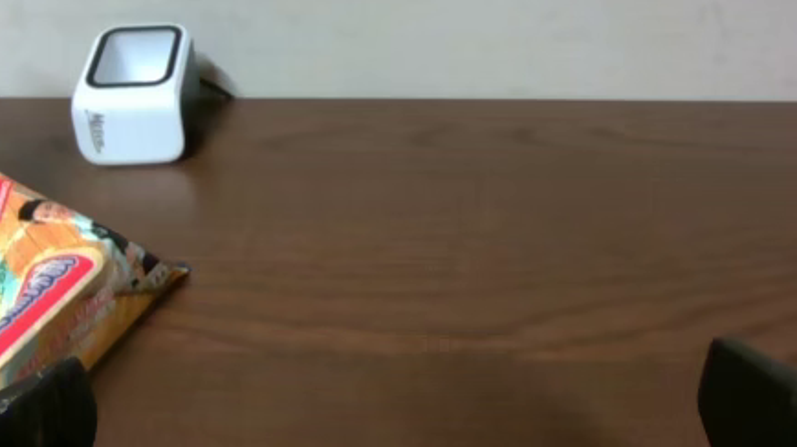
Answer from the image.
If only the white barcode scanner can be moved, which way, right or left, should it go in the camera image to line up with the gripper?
Right
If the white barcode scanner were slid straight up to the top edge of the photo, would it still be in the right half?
No
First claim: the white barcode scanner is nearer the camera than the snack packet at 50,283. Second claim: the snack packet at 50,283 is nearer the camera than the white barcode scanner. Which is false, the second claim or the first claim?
The first claim
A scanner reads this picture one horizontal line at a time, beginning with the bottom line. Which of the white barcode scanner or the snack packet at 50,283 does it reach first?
The snack packet
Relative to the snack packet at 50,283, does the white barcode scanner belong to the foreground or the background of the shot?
The background
